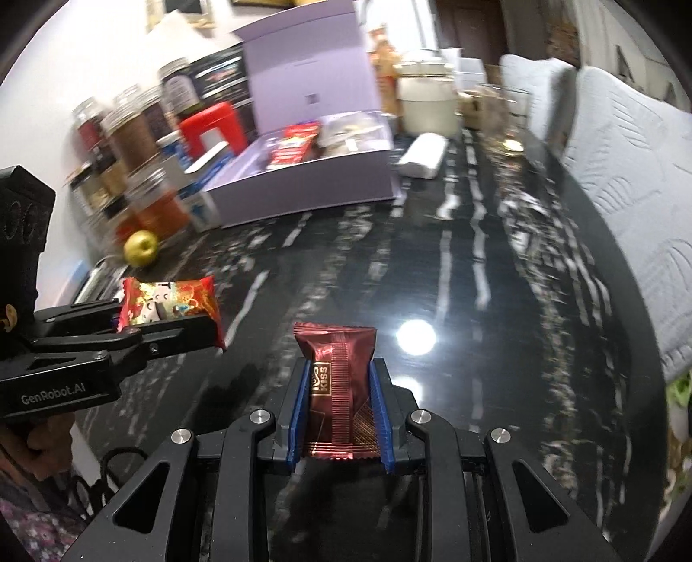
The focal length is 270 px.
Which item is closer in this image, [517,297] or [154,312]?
[154,312]

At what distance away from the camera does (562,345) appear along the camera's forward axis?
12.9 centimetres

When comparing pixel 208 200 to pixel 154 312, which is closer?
pixel 154 312

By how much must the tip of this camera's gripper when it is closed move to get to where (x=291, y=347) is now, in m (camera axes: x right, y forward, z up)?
(-0.035, 0.050, 0.000)

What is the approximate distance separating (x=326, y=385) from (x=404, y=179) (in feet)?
0.904

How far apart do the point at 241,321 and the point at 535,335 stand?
21.9 centimetres

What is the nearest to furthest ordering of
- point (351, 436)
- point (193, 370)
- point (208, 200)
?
point (351, 436) → point (193, 370) → point (208, 200)

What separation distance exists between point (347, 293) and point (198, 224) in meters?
0.254

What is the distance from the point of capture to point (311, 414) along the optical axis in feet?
0.356

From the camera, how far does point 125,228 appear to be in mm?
303

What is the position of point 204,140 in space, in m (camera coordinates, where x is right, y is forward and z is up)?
(-0.213, 0.327, 0.244)

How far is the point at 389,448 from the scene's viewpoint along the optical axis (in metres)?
0.069

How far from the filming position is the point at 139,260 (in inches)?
11.41

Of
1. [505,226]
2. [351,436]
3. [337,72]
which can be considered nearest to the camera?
[351,436]

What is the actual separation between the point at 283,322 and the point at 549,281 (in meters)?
0.212

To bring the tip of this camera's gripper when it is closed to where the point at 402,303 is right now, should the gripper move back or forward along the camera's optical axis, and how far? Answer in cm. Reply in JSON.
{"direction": "forward", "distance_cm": 5.4}

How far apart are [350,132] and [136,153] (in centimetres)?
30.8

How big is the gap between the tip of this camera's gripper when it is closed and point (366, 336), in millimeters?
20

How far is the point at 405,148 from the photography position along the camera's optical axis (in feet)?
1.209

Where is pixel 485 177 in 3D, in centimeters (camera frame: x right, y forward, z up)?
(18.2, 27.6, 14.9)

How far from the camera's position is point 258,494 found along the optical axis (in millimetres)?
52

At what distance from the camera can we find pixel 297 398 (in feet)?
0.298

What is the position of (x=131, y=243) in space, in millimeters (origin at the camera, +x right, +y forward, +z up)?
(-290, 281, 72)

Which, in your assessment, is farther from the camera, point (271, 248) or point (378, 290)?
point (271, 248)

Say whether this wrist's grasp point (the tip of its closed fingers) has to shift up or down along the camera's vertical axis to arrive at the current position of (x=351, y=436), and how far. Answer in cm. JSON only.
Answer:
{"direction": "down", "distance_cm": 2.4}

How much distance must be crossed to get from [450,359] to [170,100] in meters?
0.514

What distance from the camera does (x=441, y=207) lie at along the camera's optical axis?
0.814 ft
